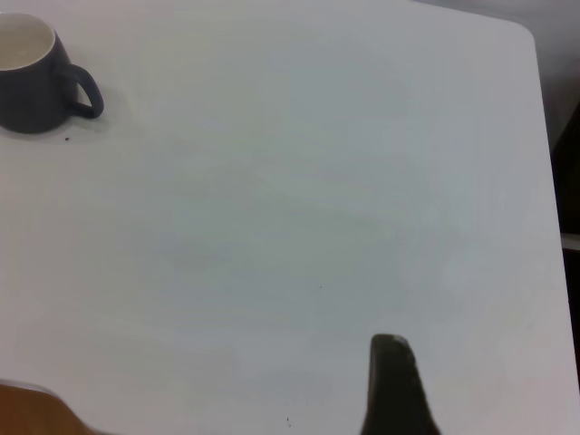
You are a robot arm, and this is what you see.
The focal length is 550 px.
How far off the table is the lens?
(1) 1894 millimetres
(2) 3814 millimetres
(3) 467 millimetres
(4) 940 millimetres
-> (3) 467 millimetres
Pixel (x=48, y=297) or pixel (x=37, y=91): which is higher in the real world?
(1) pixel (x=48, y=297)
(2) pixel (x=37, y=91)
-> (2) pixel (x=37, y=91)
